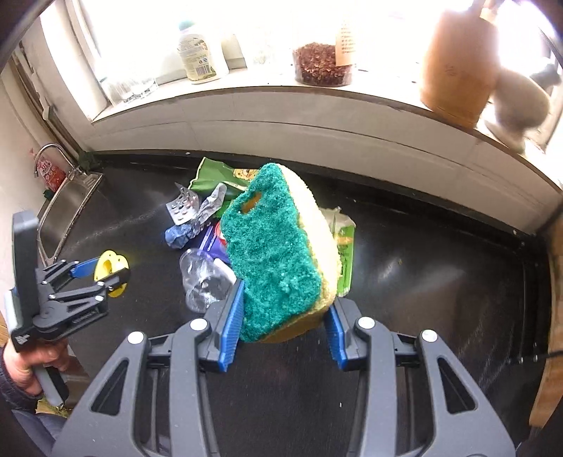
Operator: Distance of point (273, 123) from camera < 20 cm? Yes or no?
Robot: No
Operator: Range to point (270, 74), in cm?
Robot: 26.2 cm
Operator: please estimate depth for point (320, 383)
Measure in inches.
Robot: 8.5 in
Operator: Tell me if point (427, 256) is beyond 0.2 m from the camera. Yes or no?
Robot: Yes
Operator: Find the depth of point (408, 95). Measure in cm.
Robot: 19.8 cm
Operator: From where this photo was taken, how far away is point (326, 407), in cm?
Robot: 19.7 cm
